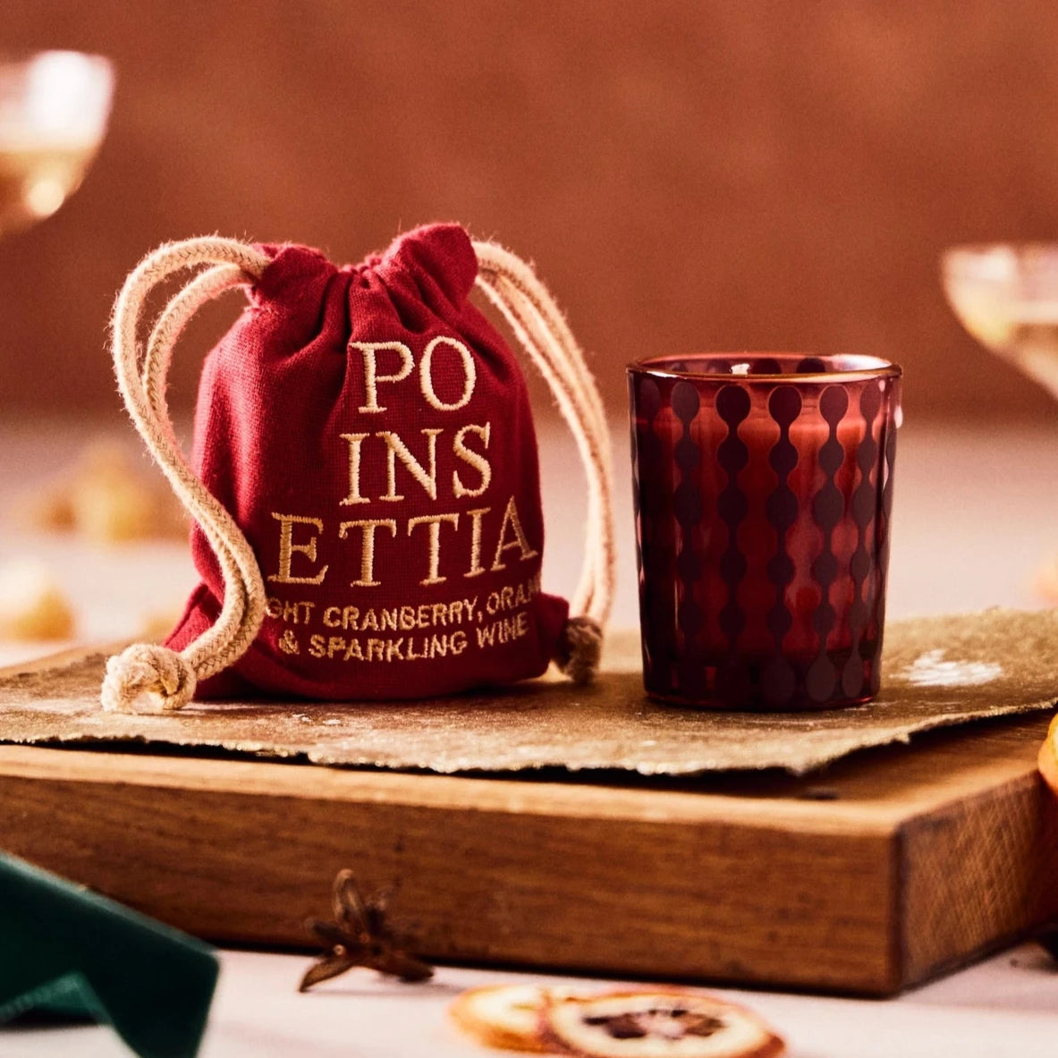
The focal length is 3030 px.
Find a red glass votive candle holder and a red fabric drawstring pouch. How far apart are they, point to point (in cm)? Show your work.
Red glass votive candle holder: pixel (762, 525), depth ~ 58.3 cm
Red fabric drawstring pouch: pixel (360, 474), depth ~ 58.8 cm
Difference in the image plane ~ 7.8 cm
Depth difference = 58.8 - 58.3 = 0.5 cm
Straight-line distance = sqrt(difference in the image plane**2 + depth difference**2) = sqrt(7.8**2 + 0.5**2) = 7.8 cm
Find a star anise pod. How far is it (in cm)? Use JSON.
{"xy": [359, 937], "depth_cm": 50.9}
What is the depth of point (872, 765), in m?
0.539
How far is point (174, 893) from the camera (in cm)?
53.4
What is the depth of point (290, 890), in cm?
52.8
